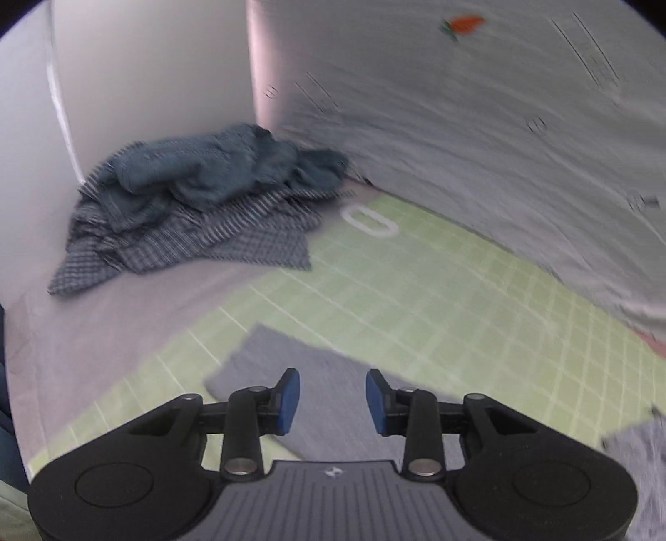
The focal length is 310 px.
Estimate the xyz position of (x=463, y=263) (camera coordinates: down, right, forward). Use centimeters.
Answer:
(-5.9, 18.7, 41.5)

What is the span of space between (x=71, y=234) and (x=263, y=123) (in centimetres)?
49.2

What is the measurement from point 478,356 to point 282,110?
2.057ft

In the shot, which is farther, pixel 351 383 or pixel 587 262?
pixel 587 262

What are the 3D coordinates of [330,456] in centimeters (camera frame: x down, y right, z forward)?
(13.1, -0.1, 24.4)

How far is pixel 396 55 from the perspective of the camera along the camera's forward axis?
375 millimetres

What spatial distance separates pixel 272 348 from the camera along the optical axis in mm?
320

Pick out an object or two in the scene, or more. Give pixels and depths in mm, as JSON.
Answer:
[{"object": "bare pale strip", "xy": [104, 333], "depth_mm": 328}]

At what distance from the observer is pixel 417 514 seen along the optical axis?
0.046m

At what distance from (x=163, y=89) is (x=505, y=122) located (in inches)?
22.83

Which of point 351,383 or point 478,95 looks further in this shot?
point 478,95

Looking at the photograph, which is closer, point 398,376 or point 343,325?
point 398,376

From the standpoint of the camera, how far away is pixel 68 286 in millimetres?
354

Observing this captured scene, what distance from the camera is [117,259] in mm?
406

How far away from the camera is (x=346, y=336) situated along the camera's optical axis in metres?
0.331

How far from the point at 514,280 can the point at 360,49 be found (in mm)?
457

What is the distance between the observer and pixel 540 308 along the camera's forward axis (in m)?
0.356

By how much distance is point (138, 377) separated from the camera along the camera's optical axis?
0.950 ft
